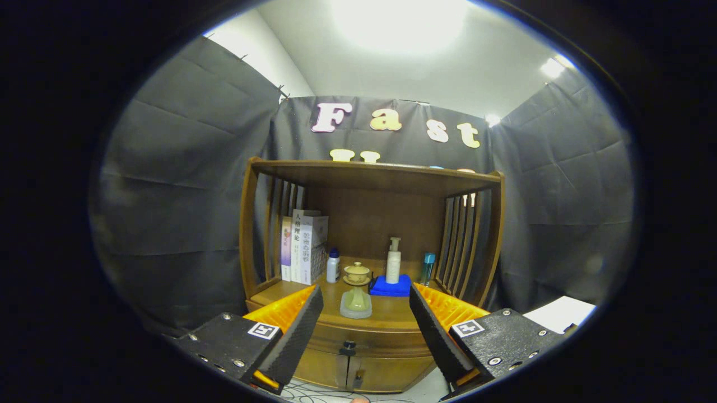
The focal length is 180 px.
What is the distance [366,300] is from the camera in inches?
15.72

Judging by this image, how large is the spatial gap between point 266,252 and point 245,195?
0.199 metres

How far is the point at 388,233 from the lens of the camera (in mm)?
675

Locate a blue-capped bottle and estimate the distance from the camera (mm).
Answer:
(428, 267), 562 mm

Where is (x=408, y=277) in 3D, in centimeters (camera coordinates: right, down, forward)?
(15.9, 28.5, 60.6)

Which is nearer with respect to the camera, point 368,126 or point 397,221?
point 397,221

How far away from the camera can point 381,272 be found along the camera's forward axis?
2.179 ft

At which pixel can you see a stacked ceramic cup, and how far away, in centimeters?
[357,273], 54.7 centimeters

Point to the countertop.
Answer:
[392, 310]

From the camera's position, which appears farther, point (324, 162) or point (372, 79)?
point (372, 79)

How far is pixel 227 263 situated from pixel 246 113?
1116 millimetres

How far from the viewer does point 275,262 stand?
1.634ft

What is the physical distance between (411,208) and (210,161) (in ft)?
3.515

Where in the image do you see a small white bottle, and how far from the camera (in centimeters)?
(333,265), 55.6 centimeters

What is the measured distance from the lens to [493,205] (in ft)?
1.050

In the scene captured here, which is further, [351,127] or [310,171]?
[351,127]

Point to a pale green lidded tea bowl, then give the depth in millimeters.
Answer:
[355, 303], 380 millimeters

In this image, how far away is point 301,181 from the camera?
544 mm

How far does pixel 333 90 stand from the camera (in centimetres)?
228.2

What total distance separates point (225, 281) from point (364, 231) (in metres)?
0.913

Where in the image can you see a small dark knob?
(349, 346)

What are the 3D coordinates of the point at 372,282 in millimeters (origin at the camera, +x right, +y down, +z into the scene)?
(30, 282, 569)

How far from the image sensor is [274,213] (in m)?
0.485
